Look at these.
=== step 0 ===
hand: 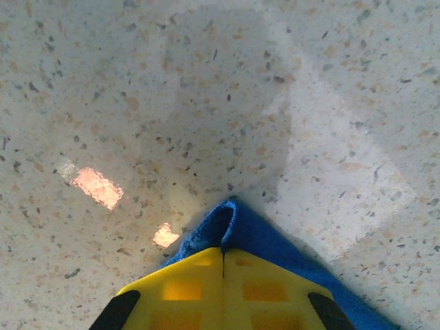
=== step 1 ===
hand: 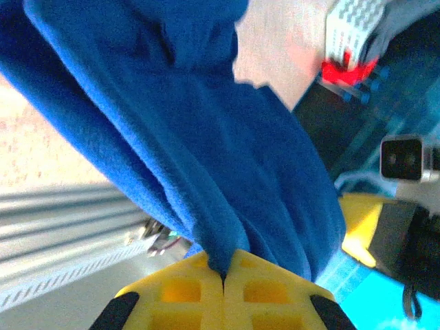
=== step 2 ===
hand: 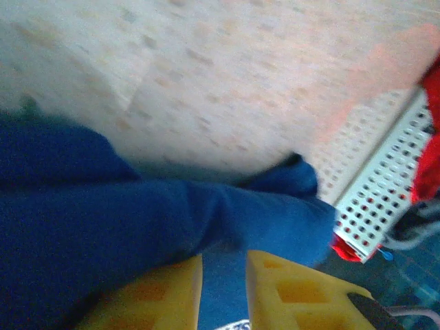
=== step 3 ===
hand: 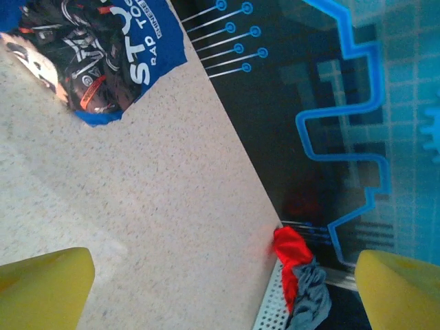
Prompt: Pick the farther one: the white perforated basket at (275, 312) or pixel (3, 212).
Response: Between the white perforated basket at (275, 312) and pixel (3, 212), the object deeper in the scene is the white perforated basket at (275, 312).

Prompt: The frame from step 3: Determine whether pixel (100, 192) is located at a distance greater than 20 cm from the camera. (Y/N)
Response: Y

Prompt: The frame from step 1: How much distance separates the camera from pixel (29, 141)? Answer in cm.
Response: By my estimate, pixel (29, 141) is 19.2 cm from the camera.

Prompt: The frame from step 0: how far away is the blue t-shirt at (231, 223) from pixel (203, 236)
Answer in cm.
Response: The direct distance between pixel (203, 236) and the blue t-shirt at (231, 223) works out to 1.2 cm.

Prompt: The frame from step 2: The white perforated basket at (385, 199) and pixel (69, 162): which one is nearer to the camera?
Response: Of the white perforated basket at (385, 199) and pixel (69, 162), the lower depth value goes to pixel (69, 162).

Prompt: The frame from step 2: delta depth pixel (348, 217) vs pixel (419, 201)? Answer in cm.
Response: Depth-wise, pixel (348, 217) exceeds pixel (419, 201) by 6.7 cm.

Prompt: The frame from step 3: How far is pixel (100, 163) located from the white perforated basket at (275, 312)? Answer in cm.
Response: A straight line from pixel (100, 163) to the white perforated basket at (275, 312) would be 58.3 cm long.

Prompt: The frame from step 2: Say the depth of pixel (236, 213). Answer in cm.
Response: The image puts pixel (236, 213) at a depth of 10.0 cm.

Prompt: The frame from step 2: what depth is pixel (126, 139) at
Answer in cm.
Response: The image puts pixel (126, 139) at a depth of 7.6 cm.

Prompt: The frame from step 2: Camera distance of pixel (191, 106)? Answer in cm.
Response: The image puts pixel (191, 106) at a depth of 8.7 cm.

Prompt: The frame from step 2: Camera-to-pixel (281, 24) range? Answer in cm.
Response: The range from the camera to pixel (281, 24) is 9.5 cm.

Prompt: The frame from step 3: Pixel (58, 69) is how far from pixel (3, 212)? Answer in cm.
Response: As the crow flies, pixel (3, 212) to pixel (58, 69) is 15.3 cm.

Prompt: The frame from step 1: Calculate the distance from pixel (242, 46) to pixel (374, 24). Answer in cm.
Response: Pixel (242, 46) and pixel (374, 24) sit about 27.8 cm from each other.

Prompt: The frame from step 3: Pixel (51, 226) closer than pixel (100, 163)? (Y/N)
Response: Y

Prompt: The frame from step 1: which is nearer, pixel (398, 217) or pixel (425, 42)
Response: Of the two, pixel (398, 217) and pixel (425, 42), the one nearest the camera is pixel (398, 217).

